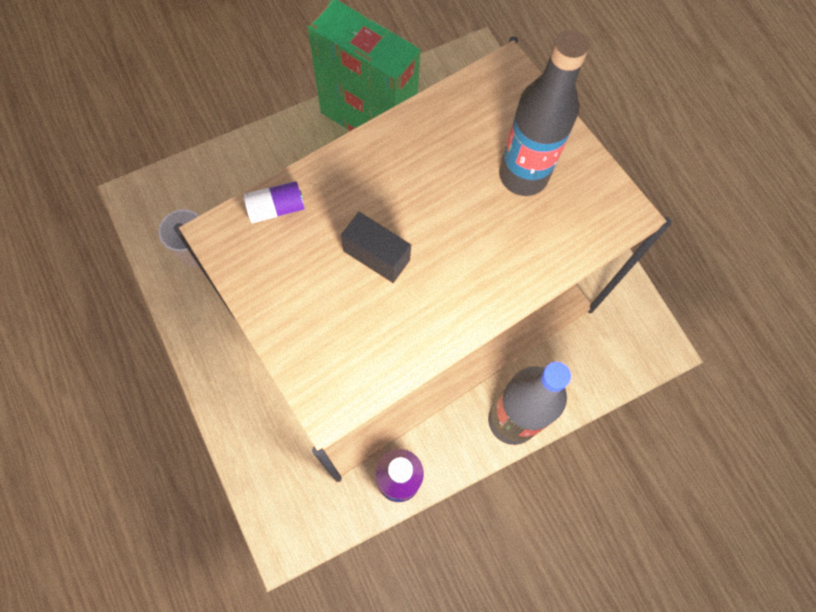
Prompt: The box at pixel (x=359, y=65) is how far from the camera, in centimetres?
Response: Roughly 104.3 centimetres

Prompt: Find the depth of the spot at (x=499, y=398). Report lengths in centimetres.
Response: Roughly 99.1 centimetres

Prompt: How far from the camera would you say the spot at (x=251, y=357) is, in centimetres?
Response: Roughly 111.0 centimetres

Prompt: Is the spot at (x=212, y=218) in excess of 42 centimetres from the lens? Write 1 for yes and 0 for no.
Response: 1

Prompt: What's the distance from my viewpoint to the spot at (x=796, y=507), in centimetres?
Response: Roughly 167.7 centimetres

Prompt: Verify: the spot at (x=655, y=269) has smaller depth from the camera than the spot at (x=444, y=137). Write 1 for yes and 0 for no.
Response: 0

